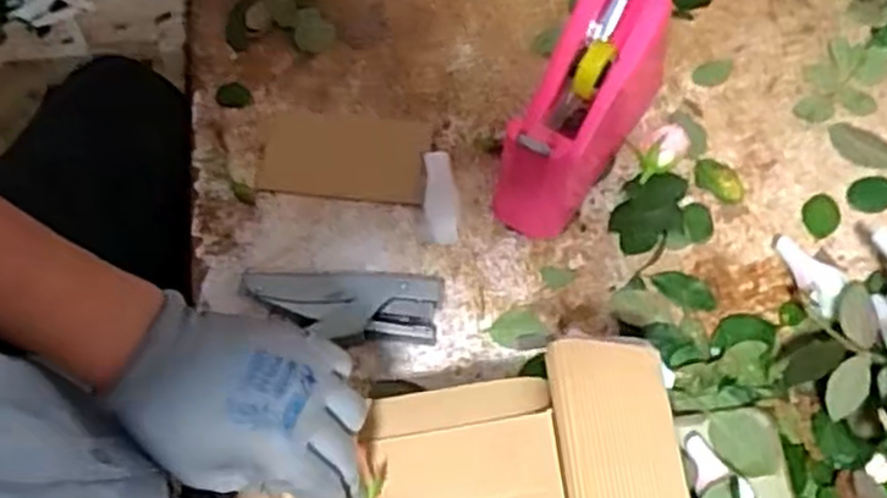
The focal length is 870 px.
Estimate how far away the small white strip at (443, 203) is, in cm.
70.6
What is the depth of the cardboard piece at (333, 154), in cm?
72.3
